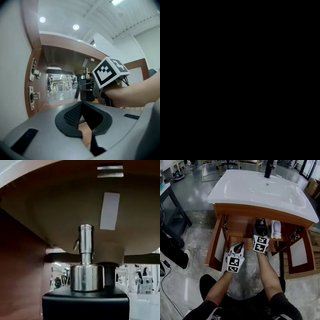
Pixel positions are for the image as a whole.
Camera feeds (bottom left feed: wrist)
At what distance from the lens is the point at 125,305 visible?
0.206 ft

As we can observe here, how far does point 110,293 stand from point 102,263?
0.12 metres

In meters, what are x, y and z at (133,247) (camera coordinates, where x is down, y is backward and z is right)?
(0.012, -0.203, 0.117)

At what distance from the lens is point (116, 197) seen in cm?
15.0

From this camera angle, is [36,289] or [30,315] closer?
[30,315]

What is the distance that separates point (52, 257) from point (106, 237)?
1.122 ft

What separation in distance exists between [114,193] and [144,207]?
52mm

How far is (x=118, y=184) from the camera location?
0.458 ft

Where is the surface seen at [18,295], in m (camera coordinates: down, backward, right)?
(0.162, -0.258, -0.200)

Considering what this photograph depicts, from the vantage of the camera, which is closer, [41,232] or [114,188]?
[114,188]

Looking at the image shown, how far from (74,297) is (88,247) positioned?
0.05 meters

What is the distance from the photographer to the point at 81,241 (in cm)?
10.7

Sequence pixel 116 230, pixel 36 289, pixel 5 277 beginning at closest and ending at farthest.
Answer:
pixel 116 230, pixel 5 277, pixel 36 289

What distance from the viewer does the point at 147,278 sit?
11.856 ft

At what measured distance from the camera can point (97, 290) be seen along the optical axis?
0.09 meters

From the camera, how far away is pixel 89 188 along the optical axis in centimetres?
15.3

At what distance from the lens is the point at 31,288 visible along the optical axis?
0.32m

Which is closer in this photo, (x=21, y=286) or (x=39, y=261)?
(x=21, y=286)

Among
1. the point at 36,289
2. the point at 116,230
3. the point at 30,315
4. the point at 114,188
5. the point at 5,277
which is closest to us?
the point at 114,188

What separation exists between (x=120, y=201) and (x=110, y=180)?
34 mm

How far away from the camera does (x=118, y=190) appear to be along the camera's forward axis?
145mm

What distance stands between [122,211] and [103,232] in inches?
1.80

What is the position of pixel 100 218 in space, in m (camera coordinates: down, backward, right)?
(-0.035, -0.165, 0.033)
